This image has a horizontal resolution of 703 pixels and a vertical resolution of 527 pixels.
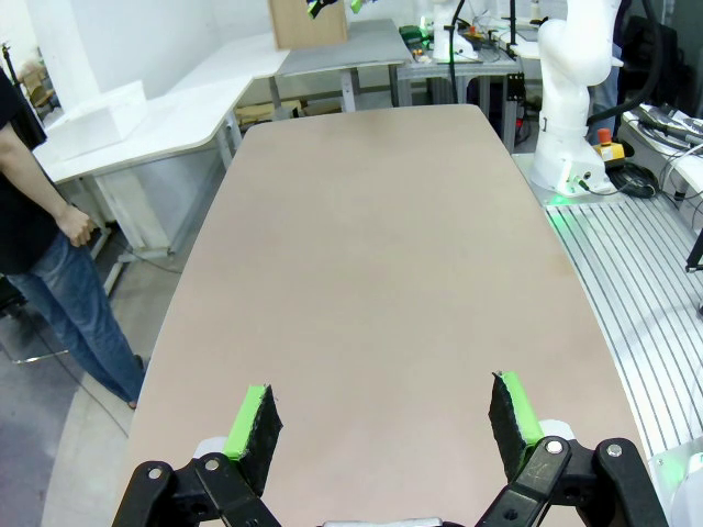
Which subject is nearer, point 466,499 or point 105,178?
point 466,499

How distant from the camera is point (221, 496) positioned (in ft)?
0.258

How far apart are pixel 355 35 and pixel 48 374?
2.683m

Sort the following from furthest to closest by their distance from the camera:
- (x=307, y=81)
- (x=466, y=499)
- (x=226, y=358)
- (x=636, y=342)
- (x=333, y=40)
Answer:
1. (x=307, y=81)
2. (x=333, y=40)
3. (x=636, y=342)
4. (x=226, y=358)
5. (x=466, y=499)

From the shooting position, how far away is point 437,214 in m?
0.642

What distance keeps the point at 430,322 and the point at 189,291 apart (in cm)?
36.7

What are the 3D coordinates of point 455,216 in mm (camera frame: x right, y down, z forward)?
(165, -88, 633)

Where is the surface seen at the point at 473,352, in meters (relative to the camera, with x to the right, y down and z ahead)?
(0.143, 0.098, 0.453)

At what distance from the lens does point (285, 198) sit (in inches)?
28.85

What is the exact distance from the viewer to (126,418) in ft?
4.709

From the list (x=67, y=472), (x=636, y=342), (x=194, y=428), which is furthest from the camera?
(x=67, y=472)

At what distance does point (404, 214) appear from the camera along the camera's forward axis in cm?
65.3

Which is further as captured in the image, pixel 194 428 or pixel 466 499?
pixel 194 428

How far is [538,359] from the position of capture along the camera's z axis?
0.432 meters

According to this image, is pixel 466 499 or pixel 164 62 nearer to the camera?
pixel 466 499

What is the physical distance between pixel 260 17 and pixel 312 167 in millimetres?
2992

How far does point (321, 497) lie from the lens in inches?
13.91

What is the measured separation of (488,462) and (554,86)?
2.521 feet

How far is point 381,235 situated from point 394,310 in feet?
0.497

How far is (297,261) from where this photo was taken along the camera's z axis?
1.983 feet

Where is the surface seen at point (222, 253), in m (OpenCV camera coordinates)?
(-0.221, -0.030, 0.643)

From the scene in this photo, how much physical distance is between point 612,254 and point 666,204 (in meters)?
0.322

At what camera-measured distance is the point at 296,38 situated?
204.7cm
